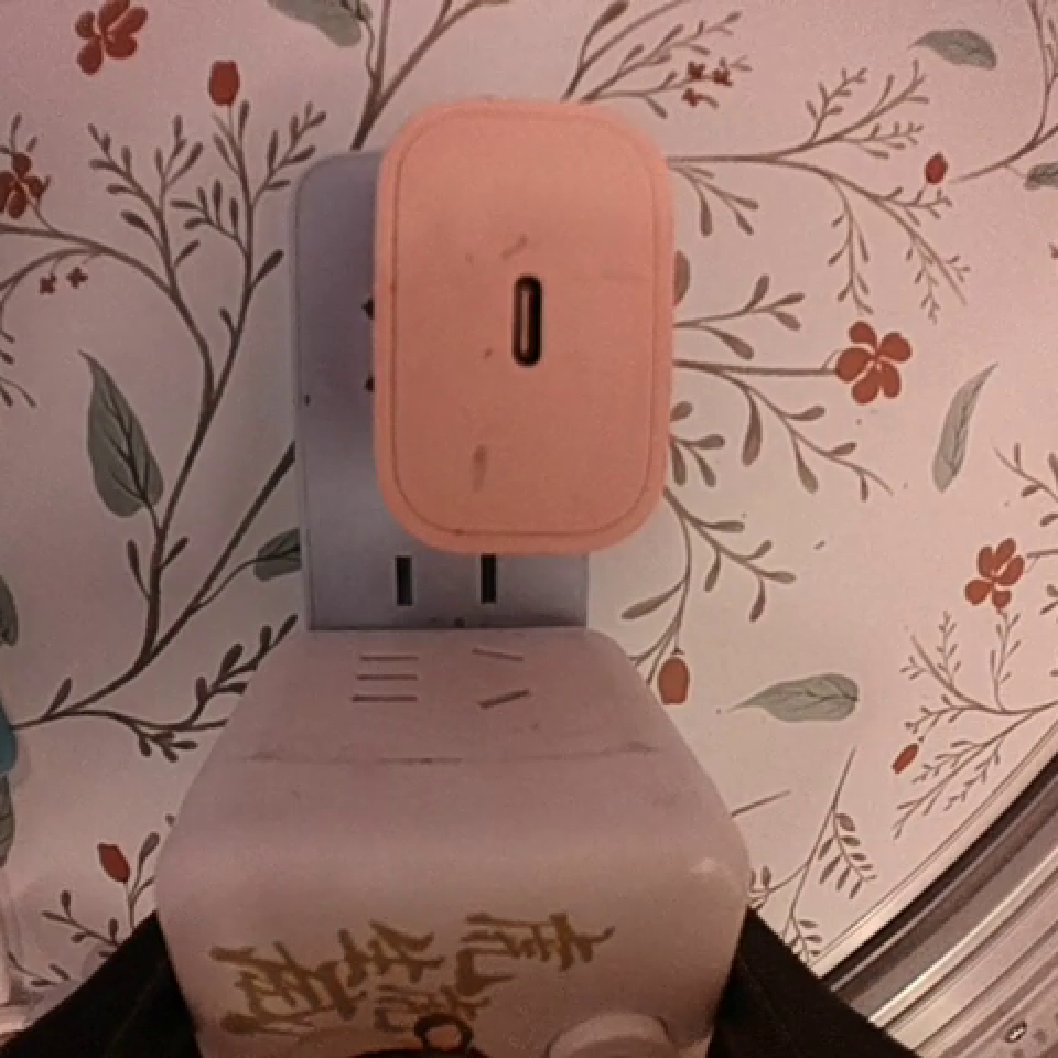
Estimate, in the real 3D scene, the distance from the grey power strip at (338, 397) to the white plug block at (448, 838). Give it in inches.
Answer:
2.6in.
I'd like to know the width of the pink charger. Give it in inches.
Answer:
1.1in.
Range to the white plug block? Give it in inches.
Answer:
2.4in.
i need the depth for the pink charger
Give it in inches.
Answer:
2.6in.
